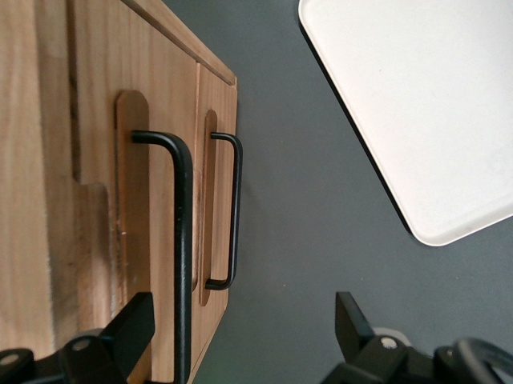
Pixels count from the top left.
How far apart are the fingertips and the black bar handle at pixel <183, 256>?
4.0 cm
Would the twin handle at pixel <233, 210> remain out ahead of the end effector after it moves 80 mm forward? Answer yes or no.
yes
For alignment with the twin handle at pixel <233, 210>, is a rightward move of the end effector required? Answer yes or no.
no
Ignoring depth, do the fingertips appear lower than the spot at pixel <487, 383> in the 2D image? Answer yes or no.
no
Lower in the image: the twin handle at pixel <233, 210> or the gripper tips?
the gripper tips
